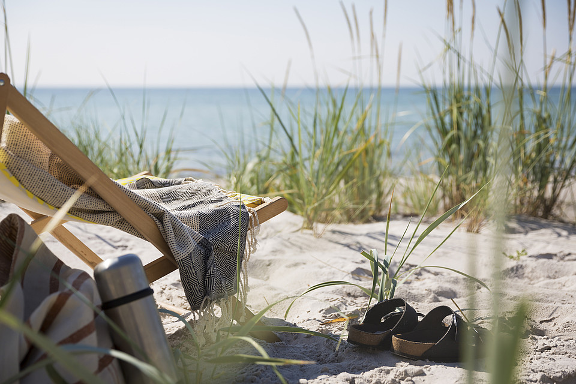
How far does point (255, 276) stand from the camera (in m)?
2.10

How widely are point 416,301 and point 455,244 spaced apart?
83 cm

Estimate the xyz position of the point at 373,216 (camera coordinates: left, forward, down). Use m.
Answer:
(-0.71, 3.39, 0.21)

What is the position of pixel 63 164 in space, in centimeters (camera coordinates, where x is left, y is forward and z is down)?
(70, 127, -9)

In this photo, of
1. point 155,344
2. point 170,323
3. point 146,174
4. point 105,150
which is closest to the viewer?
point 155,344

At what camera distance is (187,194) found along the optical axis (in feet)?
5.76

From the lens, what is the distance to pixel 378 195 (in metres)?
3.32

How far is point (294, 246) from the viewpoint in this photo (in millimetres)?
2439

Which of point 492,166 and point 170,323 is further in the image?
point 492,166

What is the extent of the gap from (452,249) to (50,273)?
208 centimetres

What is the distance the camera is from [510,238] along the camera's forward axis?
2.57 m

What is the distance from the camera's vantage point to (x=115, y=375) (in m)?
0.84

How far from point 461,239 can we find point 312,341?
1.49 metres

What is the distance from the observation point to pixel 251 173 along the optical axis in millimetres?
3426

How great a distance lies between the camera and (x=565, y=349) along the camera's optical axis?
1.30 m

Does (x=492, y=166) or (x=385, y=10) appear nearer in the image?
(x=492, y=166)

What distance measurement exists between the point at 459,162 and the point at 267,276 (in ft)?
5.93

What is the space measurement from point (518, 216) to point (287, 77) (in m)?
2.00

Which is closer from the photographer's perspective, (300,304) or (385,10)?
(300,304)

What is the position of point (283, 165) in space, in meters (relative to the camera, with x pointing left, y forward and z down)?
(0.03, 3.14, -0.21)

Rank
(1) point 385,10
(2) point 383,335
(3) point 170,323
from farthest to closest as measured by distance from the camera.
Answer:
(1) point 385,10, (3) point 170,323, (2) point 383,335

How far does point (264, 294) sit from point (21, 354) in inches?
45.7

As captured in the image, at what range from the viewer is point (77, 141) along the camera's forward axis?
3.49 meters
